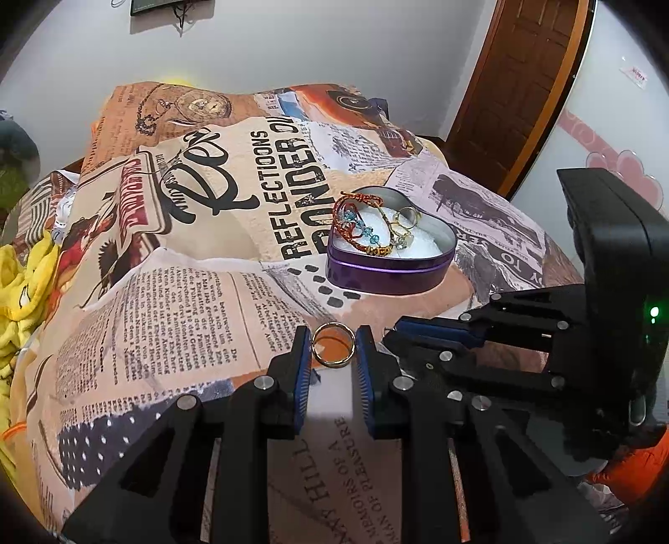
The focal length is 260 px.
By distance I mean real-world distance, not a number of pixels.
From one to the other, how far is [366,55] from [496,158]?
46.77 inches

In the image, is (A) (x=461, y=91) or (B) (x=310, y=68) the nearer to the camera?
(B) (x=310, y=68)

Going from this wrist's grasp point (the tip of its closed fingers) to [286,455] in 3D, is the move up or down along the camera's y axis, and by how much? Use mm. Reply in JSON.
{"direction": "down", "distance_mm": 44}

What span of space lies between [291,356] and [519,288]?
221 mm

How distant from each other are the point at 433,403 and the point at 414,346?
0.240ft

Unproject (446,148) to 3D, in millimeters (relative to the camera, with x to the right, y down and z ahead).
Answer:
(986, -1081, 1951)

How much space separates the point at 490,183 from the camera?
164.9cm

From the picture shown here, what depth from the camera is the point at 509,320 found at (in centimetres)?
11.7

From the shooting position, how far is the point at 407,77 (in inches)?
53.85

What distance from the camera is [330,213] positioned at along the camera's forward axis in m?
0.248

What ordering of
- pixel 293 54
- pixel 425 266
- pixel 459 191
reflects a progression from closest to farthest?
pixel 425 266 < pixel 459 191 < pixel 293 54

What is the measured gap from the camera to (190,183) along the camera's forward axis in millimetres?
216

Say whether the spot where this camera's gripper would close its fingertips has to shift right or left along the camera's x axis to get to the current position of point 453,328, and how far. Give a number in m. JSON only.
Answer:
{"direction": "right", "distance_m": 0.070}

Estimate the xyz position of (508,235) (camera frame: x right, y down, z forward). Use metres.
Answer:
(0.206, -0.041, 0.254)

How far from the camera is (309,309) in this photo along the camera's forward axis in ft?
0.529

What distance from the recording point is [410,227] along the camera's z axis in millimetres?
209

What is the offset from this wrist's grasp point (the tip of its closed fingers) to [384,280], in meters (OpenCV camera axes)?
(0.034, -0.027, 0.045)

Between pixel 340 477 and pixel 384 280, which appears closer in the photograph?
pixel 340 477

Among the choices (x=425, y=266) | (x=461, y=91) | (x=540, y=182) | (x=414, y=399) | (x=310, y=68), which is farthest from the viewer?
(x=461, y=91)

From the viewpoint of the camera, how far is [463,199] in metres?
0.297

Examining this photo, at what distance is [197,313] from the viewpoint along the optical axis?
0.398ft

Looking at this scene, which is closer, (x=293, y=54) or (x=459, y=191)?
(x=459, y=191)

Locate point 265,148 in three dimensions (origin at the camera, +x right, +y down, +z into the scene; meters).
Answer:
(-0.085, -0.148, 0.282)

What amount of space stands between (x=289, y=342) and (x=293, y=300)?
1.63 inches

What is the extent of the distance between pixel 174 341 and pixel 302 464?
3.31 inches

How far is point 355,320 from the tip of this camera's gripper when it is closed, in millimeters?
39

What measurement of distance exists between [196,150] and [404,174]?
10.31 inches
